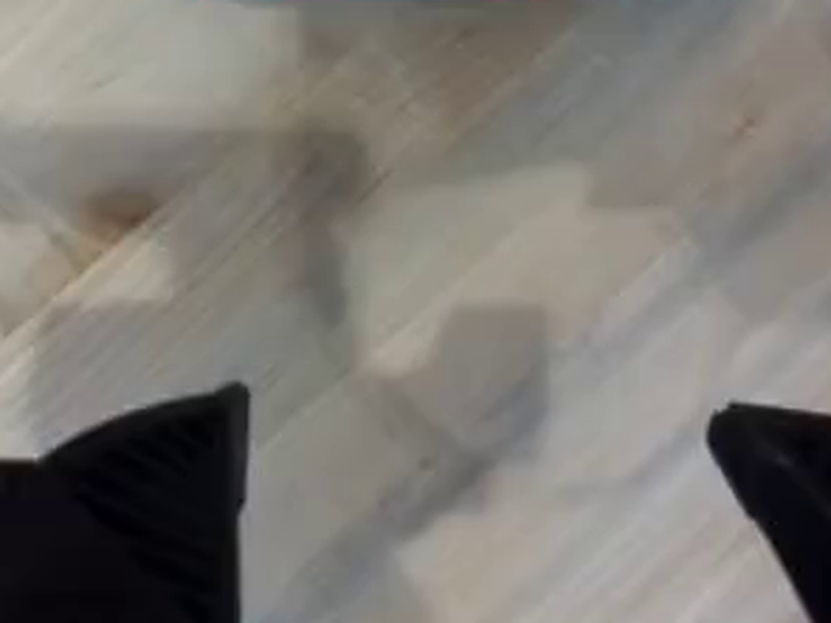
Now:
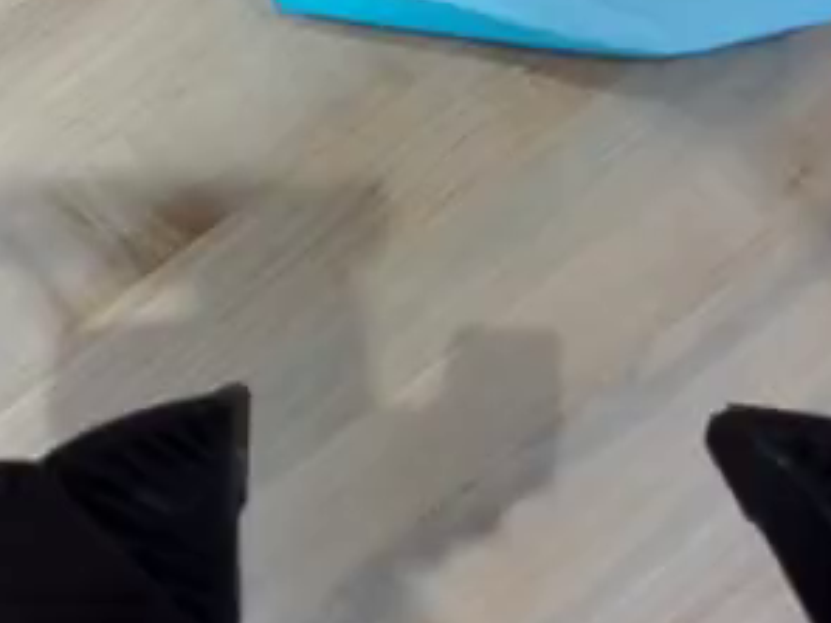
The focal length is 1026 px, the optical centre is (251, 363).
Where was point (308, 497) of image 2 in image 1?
[263, 486]
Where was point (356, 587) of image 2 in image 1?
[317, 573]
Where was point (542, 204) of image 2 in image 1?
[485, 171]
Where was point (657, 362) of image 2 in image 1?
[610, 325]
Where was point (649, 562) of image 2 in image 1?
[611, 526]
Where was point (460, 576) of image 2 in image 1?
[422, 554]
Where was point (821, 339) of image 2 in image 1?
[774, 291]
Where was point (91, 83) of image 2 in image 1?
[9, 74]
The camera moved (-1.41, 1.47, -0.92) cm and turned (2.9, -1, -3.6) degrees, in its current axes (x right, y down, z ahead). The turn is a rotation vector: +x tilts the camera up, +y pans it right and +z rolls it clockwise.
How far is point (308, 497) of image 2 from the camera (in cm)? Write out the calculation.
In image 1: (263, 486)
Lens distortion: small
With the camera's turn undone = (263, 486) rotated by (-2.9, 1, 3.6) degrees = (272, 540)
Disparity in y = 540 − 497 = 43 px
Pixels from centre = 540 − 363 = 177 px
Depth = (focal length × move down − pixels from centre × move ahead) ÷ disparity = (1026 × 1.47 − 177 × (-0.92)) ÷ 43 = (1508.22 − (-162.84)) ÷ 43 = 1671.06 ÷ 43 = 38.9 cm
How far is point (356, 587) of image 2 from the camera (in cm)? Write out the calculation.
In image 1: (317, 573)
Lens distortion: small
With the camera's turn undone = (317, 573) rotated by (-2.9, 1, 3.6) degrees = (321, 632)
Disparity in y = 632 − 587 = 45 px
Pixels from centre = 632 − 363 = 269 px
Depth = (focal length × move down − pixels from centre × move ahead) ÷ disparity = (1026 × 1.47 − 269 × (-0.92)) ÷ 45 = (1508.22 − (-247.48)) ÷ 45 = 1755.7 ÷ 45 = 39.0 cm
